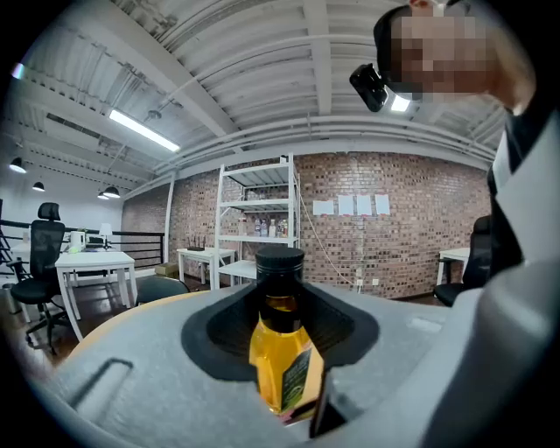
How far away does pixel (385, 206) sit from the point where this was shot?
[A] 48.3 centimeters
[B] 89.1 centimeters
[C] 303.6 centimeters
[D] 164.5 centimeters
D
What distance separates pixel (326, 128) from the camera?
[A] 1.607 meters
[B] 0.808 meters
A
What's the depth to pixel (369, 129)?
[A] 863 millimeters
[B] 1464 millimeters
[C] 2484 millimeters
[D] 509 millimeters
B
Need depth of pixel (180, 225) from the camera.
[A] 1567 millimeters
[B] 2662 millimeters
B
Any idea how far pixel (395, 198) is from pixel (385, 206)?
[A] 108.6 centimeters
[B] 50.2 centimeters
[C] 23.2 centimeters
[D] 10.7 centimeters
C
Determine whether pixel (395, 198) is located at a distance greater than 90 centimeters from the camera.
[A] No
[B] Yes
B
